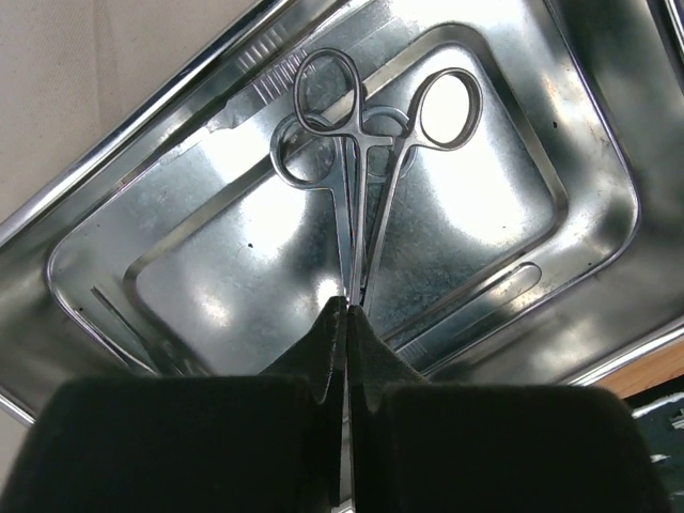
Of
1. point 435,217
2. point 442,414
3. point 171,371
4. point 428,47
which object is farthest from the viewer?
point 171,371

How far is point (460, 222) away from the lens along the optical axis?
0.170 m

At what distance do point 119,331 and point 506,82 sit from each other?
18.9 centimetres

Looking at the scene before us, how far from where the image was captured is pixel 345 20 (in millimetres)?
143

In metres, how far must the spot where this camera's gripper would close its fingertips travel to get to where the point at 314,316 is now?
0.038

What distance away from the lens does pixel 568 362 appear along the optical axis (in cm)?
15.9

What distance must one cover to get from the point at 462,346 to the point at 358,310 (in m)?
0.078

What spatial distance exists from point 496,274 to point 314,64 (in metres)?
0.111

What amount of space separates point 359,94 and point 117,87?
0.286 ft

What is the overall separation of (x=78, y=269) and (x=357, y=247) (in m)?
0.117

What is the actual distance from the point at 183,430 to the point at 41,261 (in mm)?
179

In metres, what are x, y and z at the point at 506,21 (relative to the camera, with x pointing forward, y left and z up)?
(0.144, -0.055, 0.083)

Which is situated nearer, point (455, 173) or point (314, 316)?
point (455, 173)

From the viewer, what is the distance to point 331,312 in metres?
0.130

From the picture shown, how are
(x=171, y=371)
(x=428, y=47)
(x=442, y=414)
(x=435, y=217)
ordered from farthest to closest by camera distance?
(x=171, y=371)
(x=435, y=217)
(x=428, y=47)
(x=442, y=414)

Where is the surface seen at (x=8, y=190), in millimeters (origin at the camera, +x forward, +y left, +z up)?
(160, 132, 27)

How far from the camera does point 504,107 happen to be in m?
0.155

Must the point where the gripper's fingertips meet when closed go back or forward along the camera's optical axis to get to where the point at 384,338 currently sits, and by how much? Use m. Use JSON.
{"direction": "forward", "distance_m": 0.039}

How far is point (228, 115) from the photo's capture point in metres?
0.153

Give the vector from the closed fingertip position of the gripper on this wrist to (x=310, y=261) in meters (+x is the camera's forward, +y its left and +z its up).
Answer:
(0.025, 0.015, 0.018)

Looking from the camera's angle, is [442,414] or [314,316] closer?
[442,414]

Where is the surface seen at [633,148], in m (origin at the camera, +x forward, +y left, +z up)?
(0.158, -0.109, 0.043)

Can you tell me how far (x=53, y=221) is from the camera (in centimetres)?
16.5

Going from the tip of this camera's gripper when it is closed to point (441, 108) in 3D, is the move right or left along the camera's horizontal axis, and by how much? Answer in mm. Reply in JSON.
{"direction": "right", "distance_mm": 35}

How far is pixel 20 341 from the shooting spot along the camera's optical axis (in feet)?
0.551

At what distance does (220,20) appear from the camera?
14.2 centimetres
